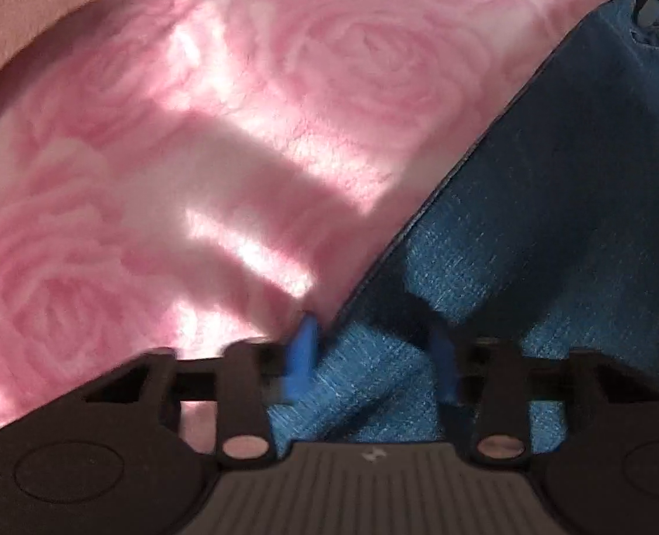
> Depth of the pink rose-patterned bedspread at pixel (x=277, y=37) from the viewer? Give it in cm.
18 cm
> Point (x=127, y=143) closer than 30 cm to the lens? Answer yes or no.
yes
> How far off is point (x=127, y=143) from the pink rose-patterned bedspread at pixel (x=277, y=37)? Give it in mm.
85 mm
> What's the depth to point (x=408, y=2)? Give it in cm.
19 cm
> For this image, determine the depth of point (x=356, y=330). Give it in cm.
14 cm
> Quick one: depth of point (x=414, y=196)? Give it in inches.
6 in
